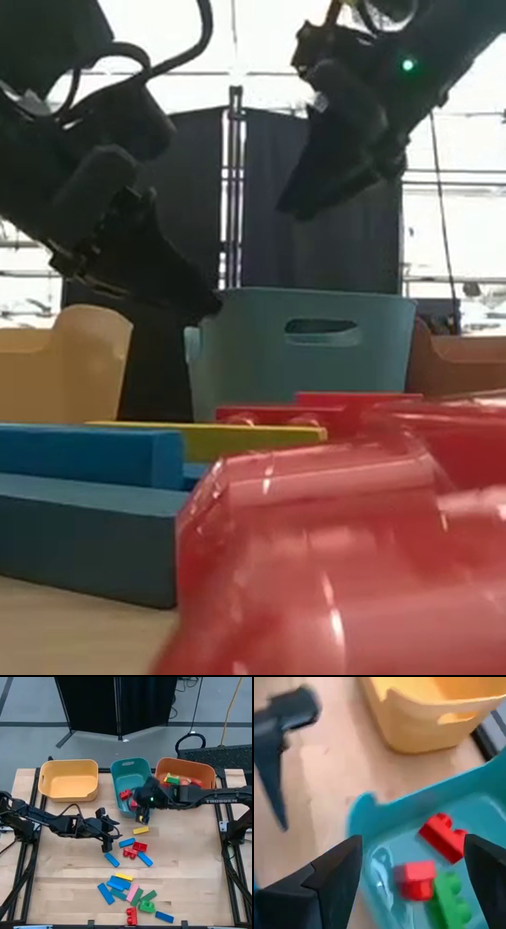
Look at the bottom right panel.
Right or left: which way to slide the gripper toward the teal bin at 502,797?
Right, judging by the image.
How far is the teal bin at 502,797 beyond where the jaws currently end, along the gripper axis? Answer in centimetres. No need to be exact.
Approx. 23 centimetres.
